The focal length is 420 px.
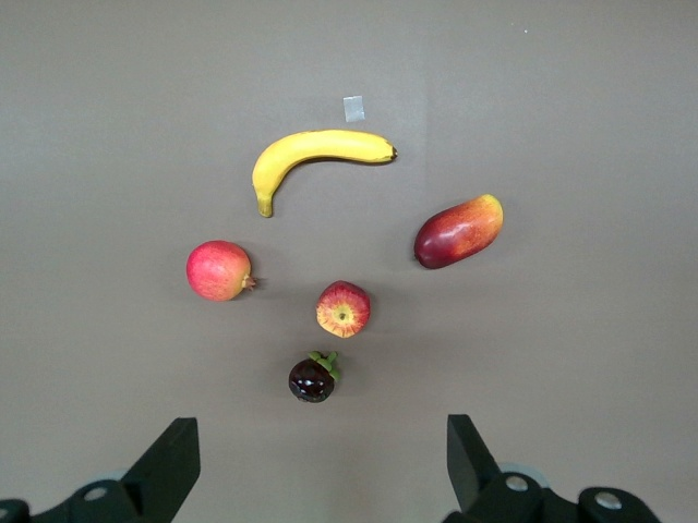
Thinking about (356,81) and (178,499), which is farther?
(356,81)

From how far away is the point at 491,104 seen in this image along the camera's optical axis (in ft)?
1.734

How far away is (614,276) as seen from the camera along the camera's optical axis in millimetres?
560

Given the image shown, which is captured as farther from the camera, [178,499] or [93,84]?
[93,84]

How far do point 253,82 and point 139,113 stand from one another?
0.513ft

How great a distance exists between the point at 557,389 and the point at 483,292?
179 mm

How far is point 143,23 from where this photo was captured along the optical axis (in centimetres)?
52.5

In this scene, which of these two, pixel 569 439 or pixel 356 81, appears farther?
pixel 569 439

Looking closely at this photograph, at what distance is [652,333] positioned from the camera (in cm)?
57.3

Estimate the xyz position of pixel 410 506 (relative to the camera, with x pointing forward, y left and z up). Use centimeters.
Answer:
(63.4, -8.8, -36.3)

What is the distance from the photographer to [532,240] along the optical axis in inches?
21.90

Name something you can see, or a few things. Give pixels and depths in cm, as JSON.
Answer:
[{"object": "fruits", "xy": [311, 382], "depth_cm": 54.2}]

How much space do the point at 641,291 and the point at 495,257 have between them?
8.00 inches

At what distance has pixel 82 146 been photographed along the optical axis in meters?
0.555

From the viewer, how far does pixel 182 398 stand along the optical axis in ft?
2.021

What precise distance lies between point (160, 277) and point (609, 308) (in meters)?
0.615

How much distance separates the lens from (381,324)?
1.918ft

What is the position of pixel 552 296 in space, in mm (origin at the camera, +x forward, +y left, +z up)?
(569, -270, -41)
